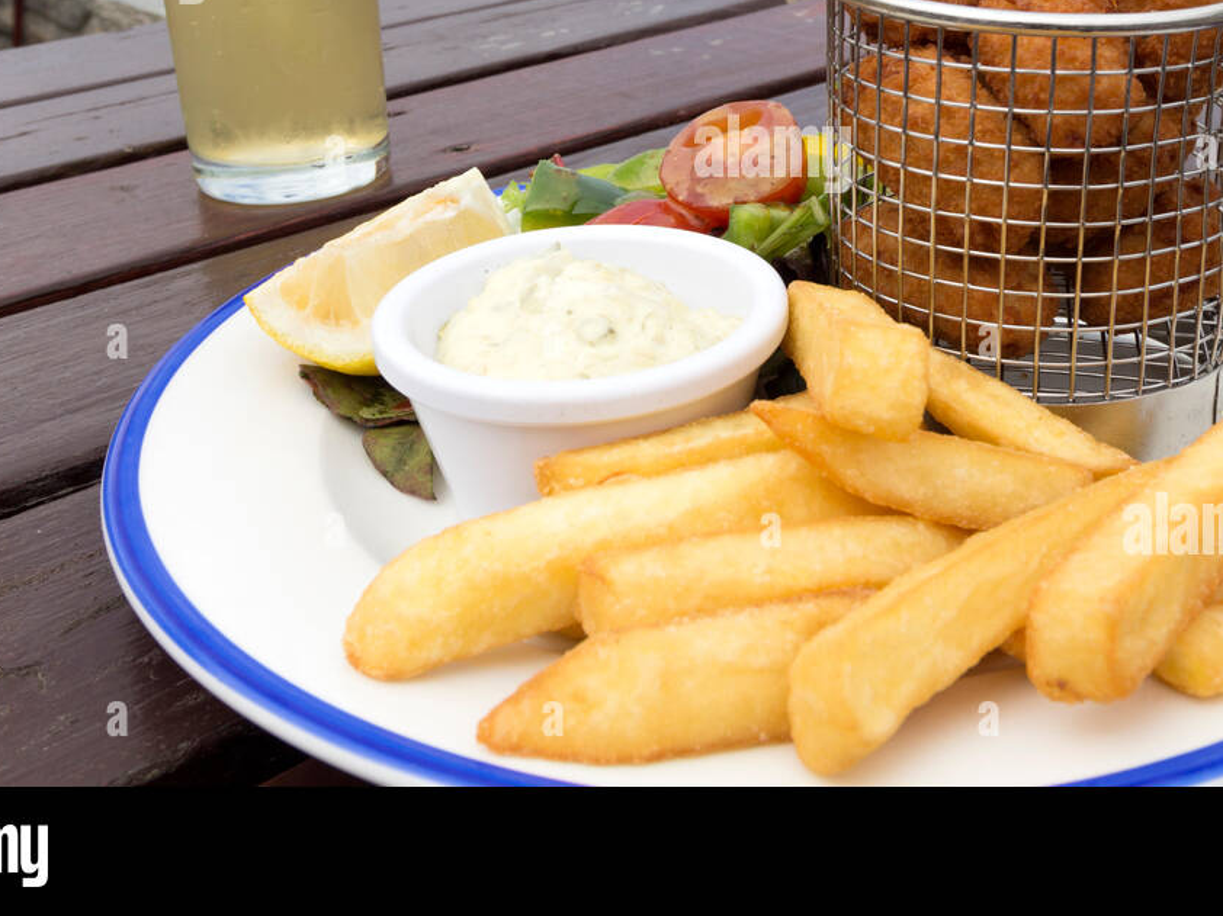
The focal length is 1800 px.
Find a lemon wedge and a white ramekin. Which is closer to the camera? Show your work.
Lemon wedge: pixel (369, 270), depth ≈ 41.0 cm
White ramekin: pixel (588, 407), depth ≈ 34.1 cm
Comparison: 34.1 < 41.0
Answer: white ramekin
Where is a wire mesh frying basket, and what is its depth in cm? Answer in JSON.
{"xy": [1043, 179], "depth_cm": 36.5}
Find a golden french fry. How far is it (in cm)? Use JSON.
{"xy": [551, 549], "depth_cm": 30.0}
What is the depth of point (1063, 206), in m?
0.37
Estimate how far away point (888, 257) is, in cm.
38.9
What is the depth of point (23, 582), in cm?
32.7
